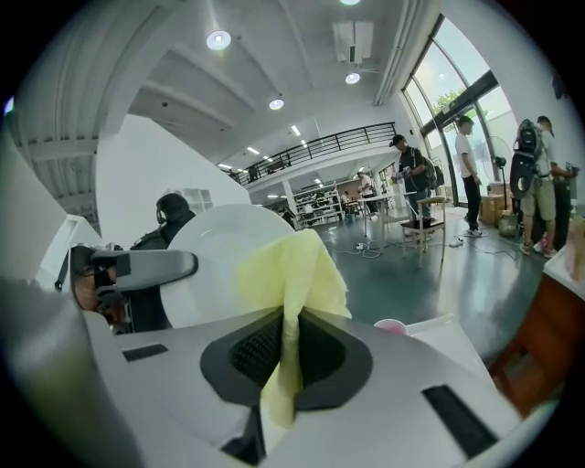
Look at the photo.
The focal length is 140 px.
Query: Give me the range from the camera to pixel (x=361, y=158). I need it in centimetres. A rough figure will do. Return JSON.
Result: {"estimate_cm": 457}
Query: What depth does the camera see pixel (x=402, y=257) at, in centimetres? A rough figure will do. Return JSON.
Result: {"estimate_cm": 141}
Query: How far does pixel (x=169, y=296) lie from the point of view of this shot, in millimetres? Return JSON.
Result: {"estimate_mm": 104}
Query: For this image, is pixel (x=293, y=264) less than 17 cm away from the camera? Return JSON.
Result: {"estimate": true}
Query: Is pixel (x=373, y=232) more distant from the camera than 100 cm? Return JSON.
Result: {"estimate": true}
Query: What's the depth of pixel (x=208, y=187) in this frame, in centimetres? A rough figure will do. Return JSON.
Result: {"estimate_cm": 282}
